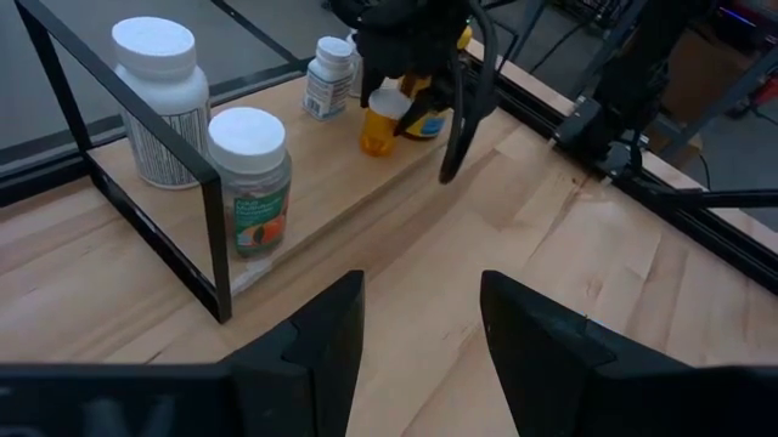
The small white bottle at (331, 68) is roughly 0.048 m across.
Judging from the image, the small white bottle at (331, 68) is about 0.091 m long.
